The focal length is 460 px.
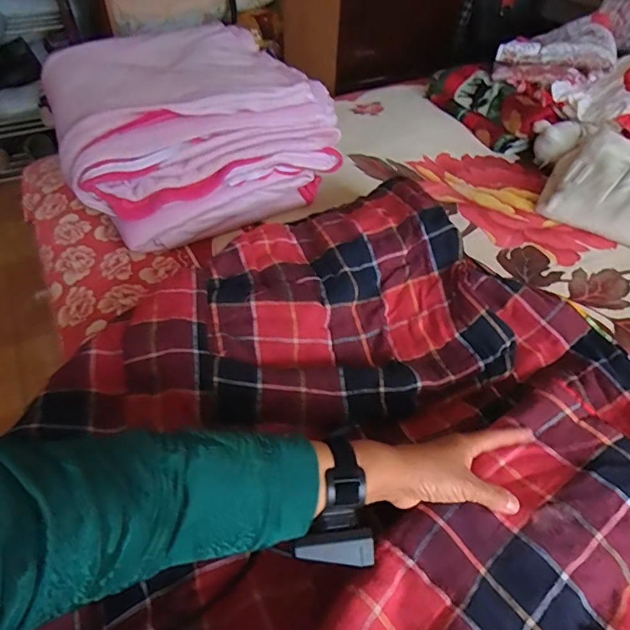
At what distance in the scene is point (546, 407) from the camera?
0.481 meters

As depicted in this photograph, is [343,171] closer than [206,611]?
No

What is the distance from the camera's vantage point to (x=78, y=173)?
65.4 cm

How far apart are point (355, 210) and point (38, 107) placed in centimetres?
140.0

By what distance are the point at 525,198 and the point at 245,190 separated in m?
0.582

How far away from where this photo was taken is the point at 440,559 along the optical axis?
0.403 m

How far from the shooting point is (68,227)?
0.828 meters

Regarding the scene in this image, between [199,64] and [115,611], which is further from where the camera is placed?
[199,64]

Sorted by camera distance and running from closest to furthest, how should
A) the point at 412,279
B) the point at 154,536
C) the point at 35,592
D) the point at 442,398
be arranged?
the point at 35,592 → the point at 154,536 → the point at 442,398 → the point at 412,279

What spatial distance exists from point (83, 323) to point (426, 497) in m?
0.541

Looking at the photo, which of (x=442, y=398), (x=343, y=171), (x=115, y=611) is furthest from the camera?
(x=343, y=171)

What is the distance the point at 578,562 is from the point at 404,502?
5.96 inches

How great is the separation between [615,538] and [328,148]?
2.265ft

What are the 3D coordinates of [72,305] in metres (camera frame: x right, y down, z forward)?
(-0.378, -0.015, 0.713)

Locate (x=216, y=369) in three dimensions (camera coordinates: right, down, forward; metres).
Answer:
(-0.113, 0.062, 0.523)

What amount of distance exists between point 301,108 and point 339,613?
2.286 ft

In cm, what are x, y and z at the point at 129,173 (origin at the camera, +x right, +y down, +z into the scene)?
(-28.3, -21.5, 69.6)

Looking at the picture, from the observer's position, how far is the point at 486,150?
1.113m

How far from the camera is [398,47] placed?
1705 mm

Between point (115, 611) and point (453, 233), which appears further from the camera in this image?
point (453, 233)

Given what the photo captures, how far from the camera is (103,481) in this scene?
268mm

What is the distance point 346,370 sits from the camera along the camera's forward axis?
21.97 inches

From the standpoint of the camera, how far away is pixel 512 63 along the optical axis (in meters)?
1.134
